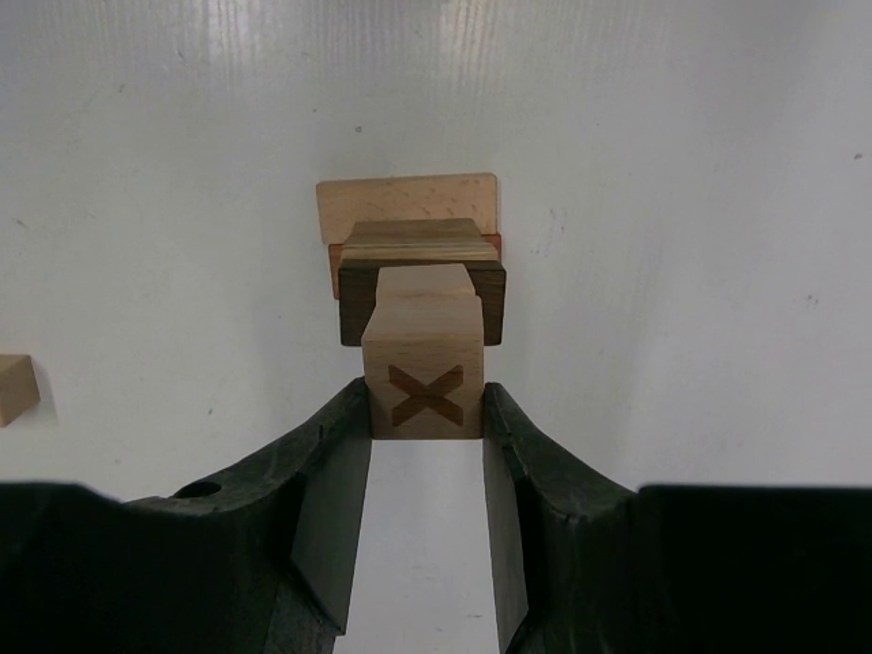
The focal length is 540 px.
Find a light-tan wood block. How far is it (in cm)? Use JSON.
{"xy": [19, 391], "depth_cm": 29.0}
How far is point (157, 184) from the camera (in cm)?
26.9
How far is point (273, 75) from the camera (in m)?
0.255
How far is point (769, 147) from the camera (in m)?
0.286
